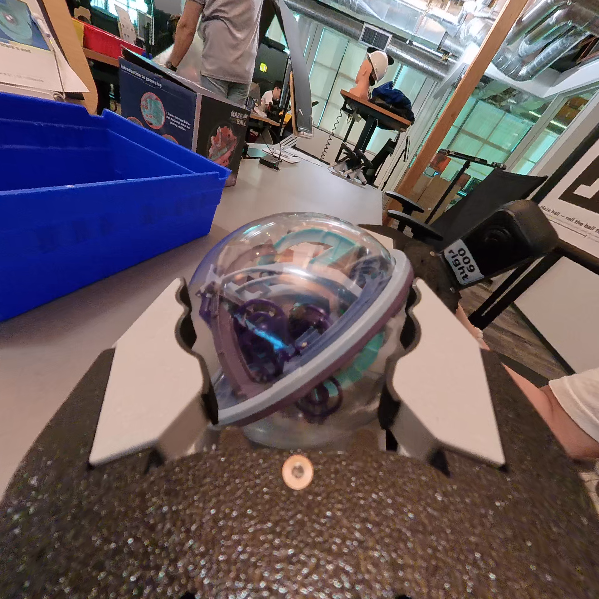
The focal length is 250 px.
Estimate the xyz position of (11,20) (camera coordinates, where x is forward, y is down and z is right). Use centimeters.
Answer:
(28.5, -31.6, -32.7)

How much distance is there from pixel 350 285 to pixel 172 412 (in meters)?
0.094

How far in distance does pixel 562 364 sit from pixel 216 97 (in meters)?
3.494

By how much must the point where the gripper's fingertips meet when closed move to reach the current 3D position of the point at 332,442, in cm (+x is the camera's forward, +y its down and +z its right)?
(4.9, 12.9, 2.7)

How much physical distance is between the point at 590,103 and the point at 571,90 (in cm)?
81.4

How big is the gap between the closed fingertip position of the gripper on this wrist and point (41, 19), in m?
0.484

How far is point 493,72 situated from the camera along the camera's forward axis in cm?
384.6

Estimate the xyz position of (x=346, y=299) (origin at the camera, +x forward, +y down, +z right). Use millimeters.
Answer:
(125, 0, 23)

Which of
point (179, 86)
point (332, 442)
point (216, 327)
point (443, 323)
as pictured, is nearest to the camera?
point (443, 323)

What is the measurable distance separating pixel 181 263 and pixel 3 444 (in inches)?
8.72

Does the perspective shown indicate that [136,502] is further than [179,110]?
No

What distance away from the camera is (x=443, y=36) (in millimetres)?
4530

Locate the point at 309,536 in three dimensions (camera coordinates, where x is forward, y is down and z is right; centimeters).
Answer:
(4.2, 4.0, 0.2)

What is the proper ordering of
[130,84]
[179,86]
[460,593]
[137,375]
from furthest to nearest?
[130,84] → [179,86] → [137,375] → [460,593]

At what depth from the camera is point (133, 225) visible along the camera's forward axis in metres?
0.249

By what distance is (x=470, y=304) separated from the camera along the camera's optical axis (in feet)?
9.246

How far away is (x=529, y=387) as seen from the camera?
0.328 metres

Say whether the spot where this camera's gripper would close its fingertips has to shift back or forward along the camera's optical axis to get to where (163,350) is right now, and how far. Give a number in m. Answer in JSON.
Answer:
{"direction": "back", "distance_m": 0.069}

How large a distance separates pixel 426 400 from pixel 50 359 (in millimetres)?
244

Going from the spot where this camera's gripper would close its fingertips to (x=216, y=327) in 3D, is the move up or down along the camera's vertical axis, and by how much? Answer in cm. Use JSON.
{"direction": "down", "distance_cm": 2.9}

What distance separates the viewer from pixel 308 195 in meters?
0.862

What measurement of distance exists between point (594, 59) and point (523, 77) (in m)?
0.716

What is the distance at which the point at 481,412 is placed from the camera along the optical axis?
65 mm

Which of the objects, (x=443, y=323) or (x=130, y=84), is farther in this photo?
(x=130, y=84)

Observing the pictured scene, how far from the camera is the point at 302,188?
35.60 inches

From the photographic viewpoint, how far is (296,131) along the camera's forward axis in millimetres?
1145

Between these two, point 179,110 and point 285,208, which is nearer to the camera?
point 179,110
